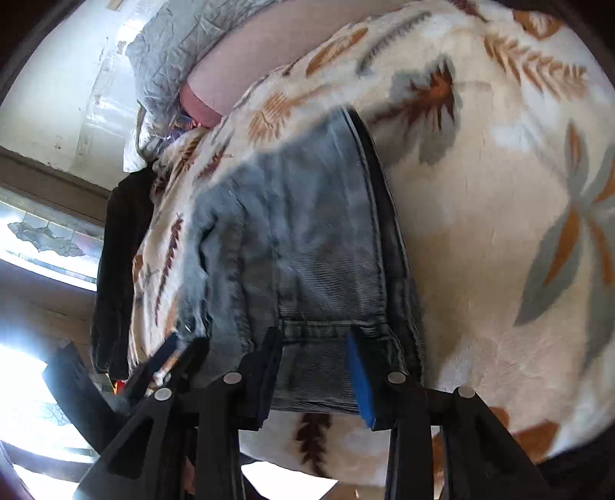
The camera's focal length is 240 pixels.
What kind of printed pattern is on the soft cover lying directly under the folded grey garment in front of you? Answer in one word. Leaves
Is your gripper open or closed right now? It is open.
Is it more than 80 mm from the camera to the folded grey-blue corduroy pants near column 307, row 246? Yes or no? Yes.
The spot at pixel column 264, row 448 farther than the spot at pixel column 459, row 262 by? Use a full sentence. The range offset of the spot at pixel column 264, row 448 beyond the spot at pixel column 459, row 262 is 49 mm.
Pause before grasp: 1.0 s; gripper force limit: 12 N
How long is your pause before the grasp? 1.0 s
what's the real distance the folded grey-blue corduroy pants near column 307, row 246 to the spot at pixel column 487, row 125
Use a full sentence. The vector from the folded grey-blue corduroy pants near column 307, row 246 to the spot at pixel column 487, row 125 has a length of 162 mm.
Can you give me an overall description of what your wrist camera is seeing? A folded grey denim-like garment lies on a cream cover printed with brown, orange and grey leaves, with my black gripper fingers at the near edge. A dark garment lies along the left side, and a pink item and a shiny grey quilted item are at the top. Bright light comes in from the left.
